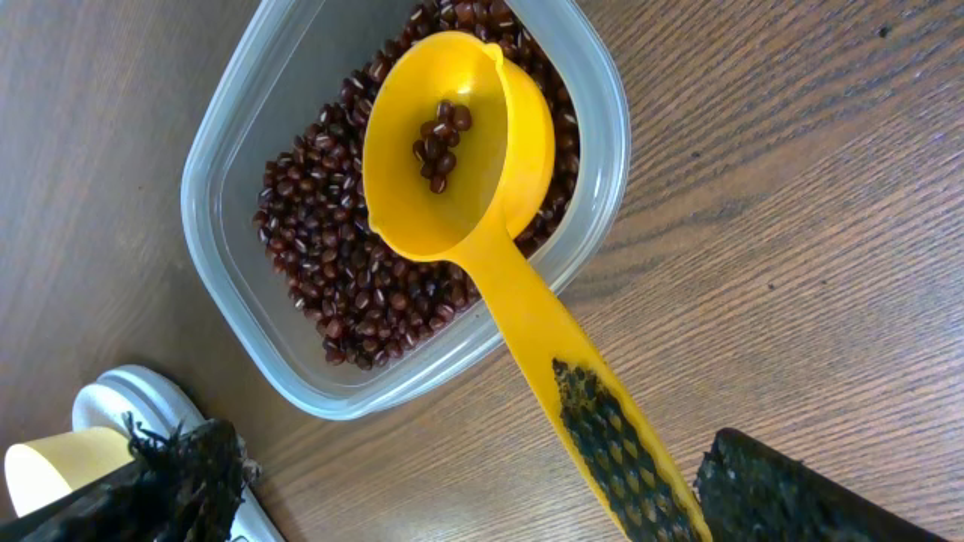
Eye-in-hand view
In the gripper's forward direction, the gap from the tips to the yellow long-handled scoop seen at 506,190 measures 49 mm.
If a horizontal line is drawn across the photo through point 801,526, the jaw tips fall above it.
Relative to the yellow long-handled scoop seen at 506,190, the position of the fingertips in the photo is lower.
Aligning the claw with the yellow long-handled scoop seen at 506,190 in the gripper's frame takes 7 mm right and 38 mm up.
